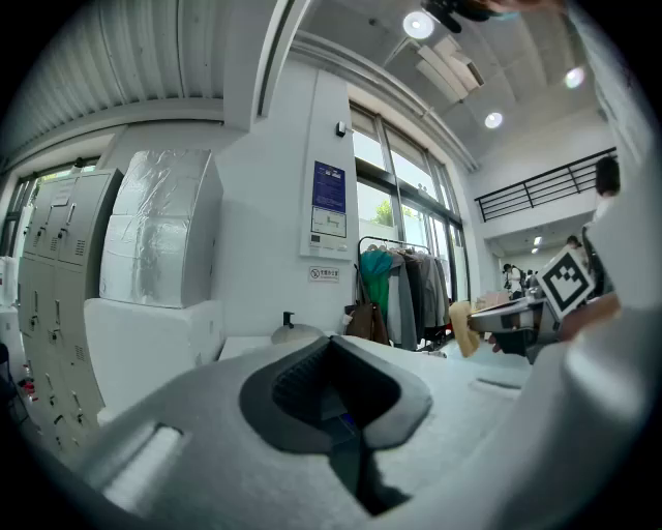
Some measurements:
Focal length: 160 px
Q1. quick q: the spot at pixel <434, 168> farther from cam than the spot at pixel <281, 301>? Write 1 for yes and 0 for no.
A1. 1

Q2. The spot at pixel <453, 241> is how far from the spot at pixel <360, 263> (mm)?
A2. I get 3200 millimeters.

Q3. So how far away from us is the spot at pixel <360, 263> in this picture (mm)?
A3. I'd say 1259 millimeters.

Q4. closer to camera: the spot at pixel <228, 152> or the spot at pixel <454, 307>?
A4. Looks like the spot at pixel <454, 307>.

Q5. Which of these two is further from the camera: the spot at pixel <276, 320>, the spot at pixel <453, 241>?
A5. The spot at pixel <453, 241> sits farther back.

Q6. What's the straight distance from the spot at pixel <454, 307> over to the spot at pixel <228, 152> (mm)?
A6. approx 1541 millimeters

